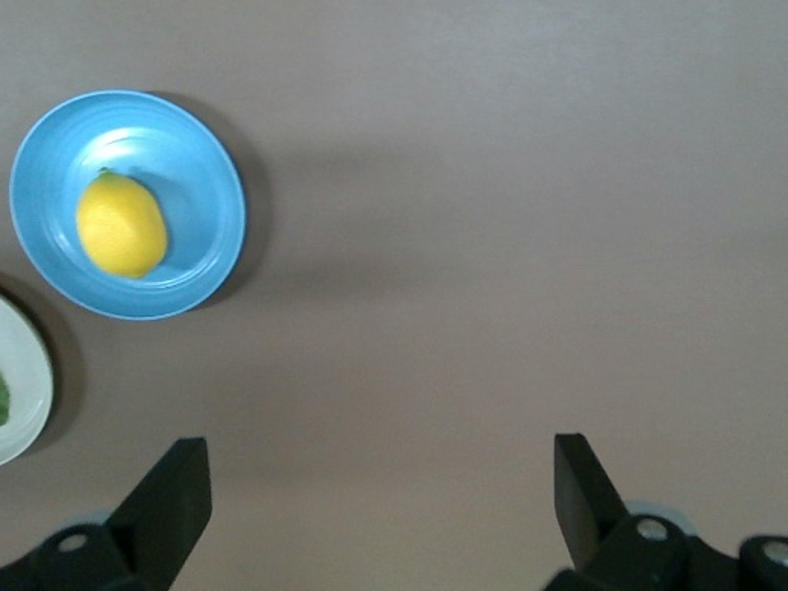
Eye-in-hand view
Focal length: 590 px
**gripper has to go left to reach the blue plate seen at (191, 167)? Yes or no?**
Yes.

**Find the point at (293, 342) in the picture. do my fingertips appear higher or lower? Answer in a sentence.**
The fingertips are lower in the picture.

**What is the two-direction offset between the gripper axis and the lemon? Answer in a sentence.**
In its own frame, the gripper should go toward the lemon by 22.2 cm left and 2.9 cm up.

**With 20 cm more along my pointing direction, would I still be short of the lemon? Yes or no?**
Yes.

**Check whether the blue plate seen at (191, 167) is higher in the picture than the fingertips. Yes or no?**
Yes.

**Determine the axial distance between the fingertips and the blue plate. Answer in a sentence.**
For the fingertips to be even with the blue plate, the arm must advance 35.2 cm.

